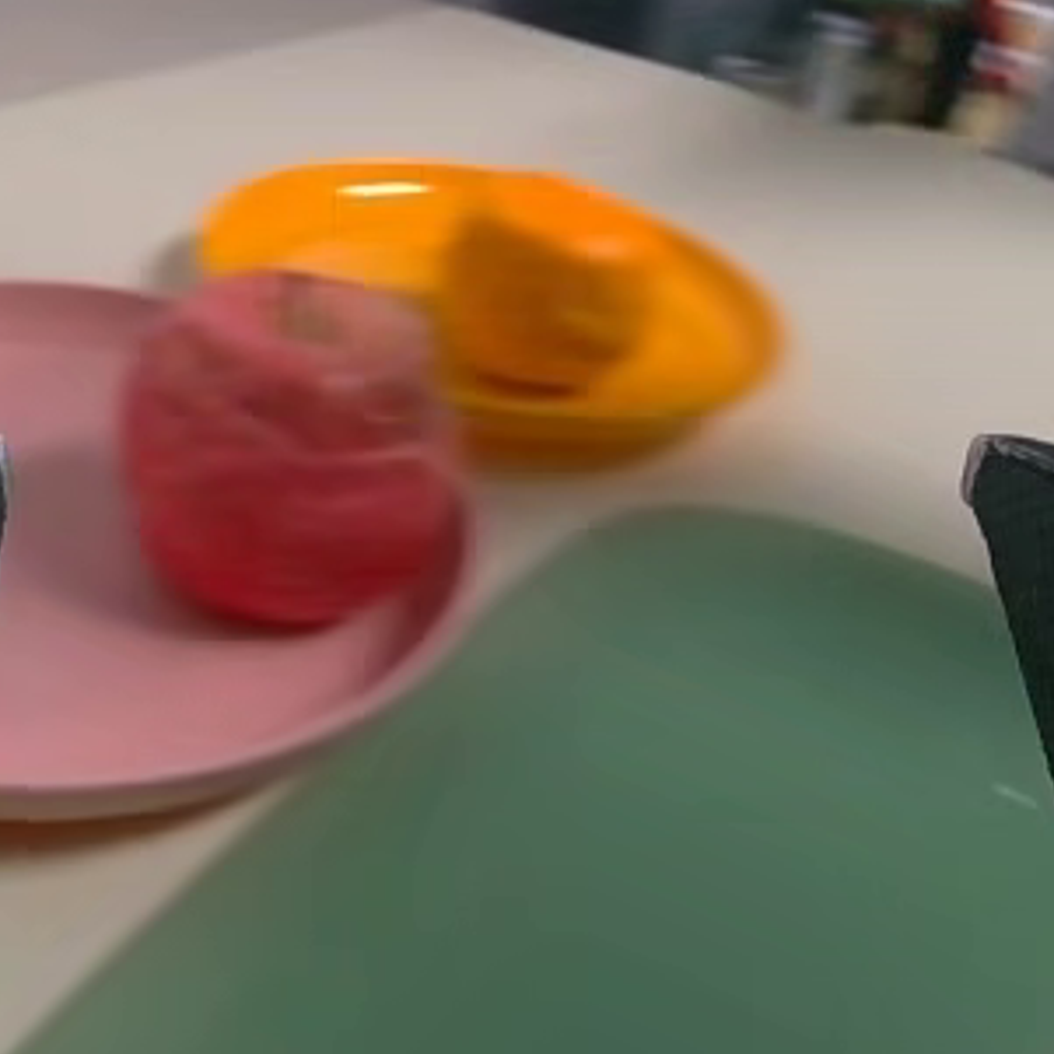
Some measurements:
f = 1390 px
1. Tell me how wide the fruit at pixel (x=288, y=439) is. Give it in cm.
7.1 cm
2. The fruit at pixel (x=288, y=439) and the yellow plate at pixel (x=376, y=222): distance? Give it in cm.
24.7 cm
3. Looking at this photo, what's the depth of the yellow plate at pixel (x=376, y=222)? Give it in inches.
20.3 in
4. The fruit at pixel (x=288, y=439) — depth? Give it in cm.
27.9 cm
